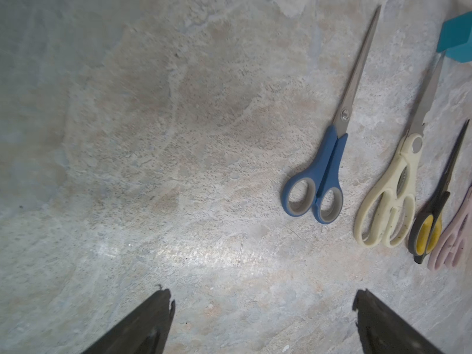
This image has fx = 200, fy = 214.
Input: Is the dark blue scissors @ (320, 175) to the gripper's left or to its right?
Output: right
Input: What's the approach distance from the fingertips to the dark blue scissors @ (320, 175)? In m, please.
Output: around 0.090 m
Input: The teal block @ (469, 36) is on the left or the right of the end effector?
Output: right
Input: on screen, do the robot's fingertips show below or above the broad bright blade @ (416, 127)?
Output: below
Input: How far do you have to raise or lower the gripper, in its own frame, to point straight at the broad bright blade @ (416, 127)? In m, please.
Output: 0.046 m up
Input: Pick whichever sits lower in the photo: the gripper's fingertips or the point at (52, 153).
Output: the gripper's fingertips
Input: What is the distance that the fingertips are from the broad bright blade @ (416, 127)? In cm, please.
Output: around 21.6 cm
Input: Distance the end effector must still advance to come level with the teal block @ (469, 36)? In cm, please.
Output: around 14.9 cm
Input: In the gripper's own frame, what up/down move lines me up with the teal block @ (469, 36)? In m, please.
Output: 0.119 m up
